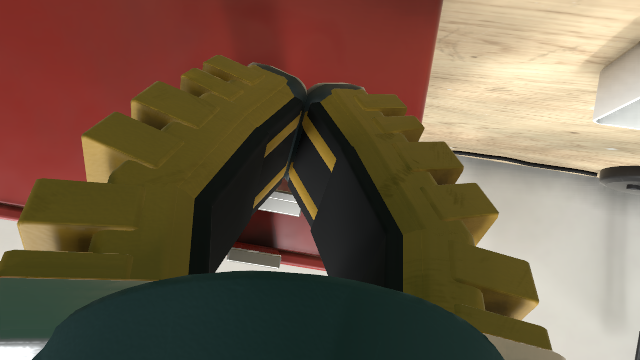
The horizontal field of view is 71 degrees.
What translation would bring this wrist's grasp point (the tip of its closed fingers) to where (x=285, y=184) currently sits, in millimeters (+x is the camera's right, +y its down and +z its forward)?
(-5, 10, 29)

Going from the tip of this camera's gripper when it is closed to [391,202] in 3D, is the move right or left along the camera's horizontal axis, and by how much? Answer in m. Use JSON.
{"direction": "right", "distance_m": 0.021}

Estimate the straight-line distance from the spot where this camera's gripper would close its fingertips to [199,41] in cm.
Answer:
10.7

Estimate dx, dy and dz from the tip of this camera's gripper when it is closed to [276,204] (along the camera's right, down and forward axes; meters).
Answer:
(-0.008, 0.017, 0.038)

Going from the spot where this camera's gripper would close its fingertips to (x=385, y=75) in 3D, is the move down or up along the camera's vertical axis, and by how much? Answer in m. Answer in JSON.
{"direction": "up", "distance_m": 0.041}

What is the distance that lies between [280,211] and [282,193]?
0.017 m

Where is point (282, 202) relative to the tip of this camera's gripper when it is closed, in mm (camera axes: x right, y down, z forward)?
(-6, 17, 38)

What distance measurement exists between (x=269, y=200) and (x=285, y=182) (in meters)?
0.010

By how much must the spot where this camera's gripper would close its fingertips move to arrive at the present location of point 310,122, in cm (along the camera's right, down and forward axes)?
(0.4, -0.5, -0.9)

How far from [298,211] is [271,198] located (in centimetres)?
1.9

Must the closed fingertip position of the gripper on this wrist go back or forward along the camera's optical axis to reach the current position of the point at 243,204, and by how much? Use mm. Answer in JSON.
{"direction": "back", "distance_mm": 18}

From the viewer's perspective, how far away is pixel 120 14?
19.4 centimetres

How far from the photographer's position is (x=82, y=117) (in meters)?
0.190

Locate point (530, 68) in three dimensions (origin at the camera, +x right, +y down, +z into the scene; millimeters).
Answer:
(143, -76, 307)

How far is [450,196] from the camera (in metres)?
0.090

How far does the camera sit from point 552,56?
0.922 feet

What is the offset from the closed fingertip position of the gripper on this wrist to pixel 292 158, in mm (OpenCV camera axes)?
(-1, 3, 4)

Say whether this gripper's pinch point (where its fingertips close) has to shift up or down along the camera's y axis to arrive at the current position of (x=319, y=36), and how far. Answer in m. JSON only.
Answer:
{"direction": "up", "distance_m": 0.057}

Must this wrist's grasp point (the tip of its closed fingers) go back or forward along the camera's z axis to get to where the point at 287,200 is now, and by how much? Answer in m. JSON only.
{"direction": "forward", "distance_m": 0.024}

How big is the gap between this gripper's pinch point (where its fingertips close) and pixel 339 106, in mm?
18
